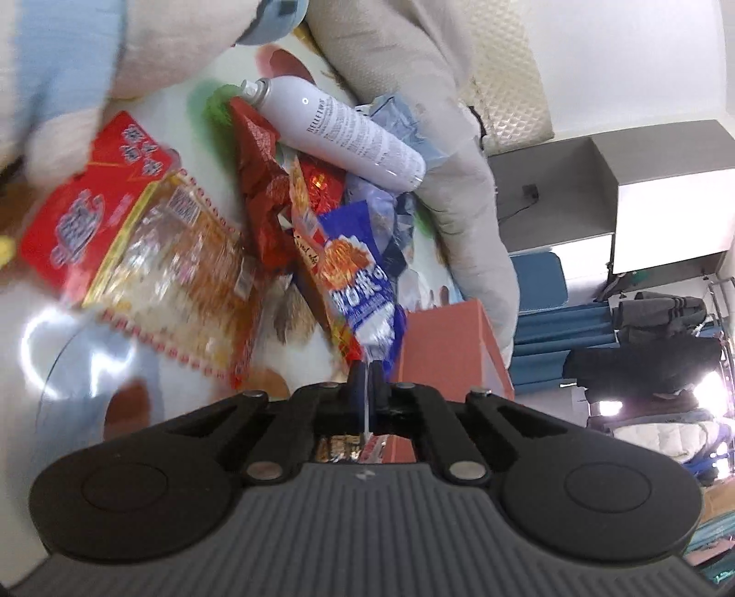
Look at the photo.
| deeper object, pixel <653, 322> vs pixel <175, 325> | pixel <653, 322> |
| pixel <457, 17> to pixel <428, 261> straight line (inches) | 19 |
| camera range to pixel <641, 370> (inches) | 45 |
| depth reading for pixel <428, 261> (inches) | 24 |
| lens-to-pixel <457, 17> distance (inches) | 19 |
| nearer of pixel <398, 59> and pixel <416, 198> | pixel <398, 59> |
| distance pixel <416, 198> to pixel <653, 322> (inches) | 58 |
